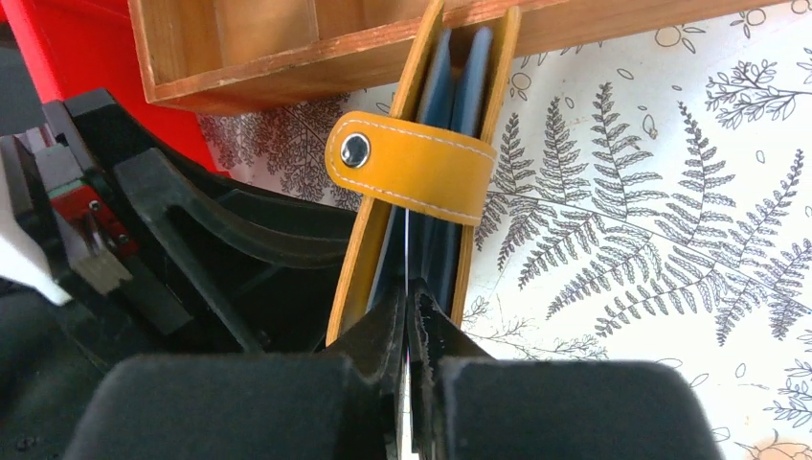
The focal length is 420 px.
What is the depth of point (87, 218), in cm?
8.4
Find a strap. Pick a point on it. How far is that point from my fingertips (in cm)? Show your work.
Where the fingertips would meet: pixel (407, 286), depth: about 14.9 cm
Strap: pixel (424, 168), depth: about 10.7 cm
Forward = object depth - fingertip depth = 10.7 - 14.9 = -4.2 cm
Right of the fingertips: about 0.5 cm
Down from the fingertips: about -3.5 cm
Straight-line distance = sqrt(forward^2 + right^2 + down^2) = sqrt((-4.2)^2 + 0.5^2 + (-3.5)^2) = 5.5 cm
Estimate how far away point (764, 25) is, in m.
0.15
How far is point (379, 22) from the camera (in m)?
0.19
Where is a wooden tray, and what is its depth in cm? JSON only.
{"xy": [260, 37], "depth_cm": 20.8}
